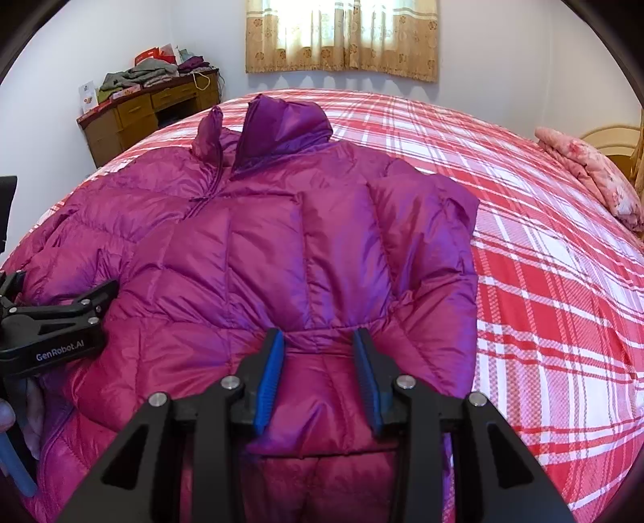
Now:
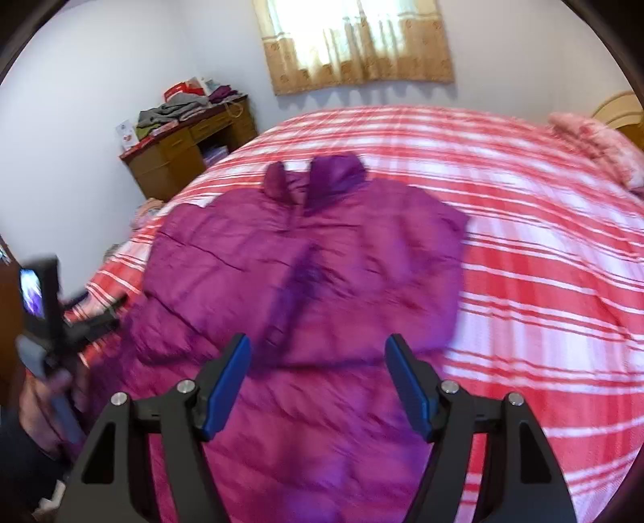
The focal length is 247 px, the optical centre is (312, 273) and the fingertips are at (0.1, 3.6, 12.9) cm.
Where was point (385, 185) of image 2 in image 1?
[354, 150]
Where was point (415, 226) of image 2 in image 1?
[394, 203]
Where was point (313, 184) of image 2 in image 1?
[249, 133]
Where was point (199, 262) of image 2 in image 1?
[86, 241]
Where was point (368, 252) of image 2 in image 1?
[309, 237]
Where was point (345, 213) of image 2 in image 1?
[289, 178]
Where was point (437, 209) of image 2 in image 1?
[435, 182]
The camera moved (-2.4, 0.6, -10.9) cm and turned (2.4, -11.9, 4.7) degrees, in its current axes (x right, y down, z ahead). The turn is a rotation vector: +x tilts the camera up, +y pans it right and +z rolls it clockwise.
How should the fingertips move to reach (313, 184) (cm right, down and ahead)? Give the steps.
In image 1: (249, 133)
Lens distortion: too large to triangulate
Depth by eye ≈ 32.7 cm
Right of the camera ≈ 0.1 cm
Down from the camera ≈ -12.4 cm
From the fingertips = (right, down, depth) - fingertips = (0.1, -12.4, 32.7) - (0.1, 3.6, 12.9) = (0.0, -16.0, 19.8) cm
Is that point where the fingertips would close? no
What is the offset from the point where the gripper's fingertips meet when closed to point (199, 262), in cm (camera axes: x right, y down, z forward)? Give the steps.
In image 1: (86, 241)
Lens distortion: too large to triangulate
Depth by eye ≈ 26.3 cm
Right of the camera ≈ -13.0 cm
Down from the camera ≈ -1.3 cm
From the fingertips = (right, down, depth) - fingertips = (-13.0, -1.3, 26.3) - (0.1, 3.6, 12.9) = (-13.1, -4.9, 13.4) cm
Is that point where the fingertips would close? no
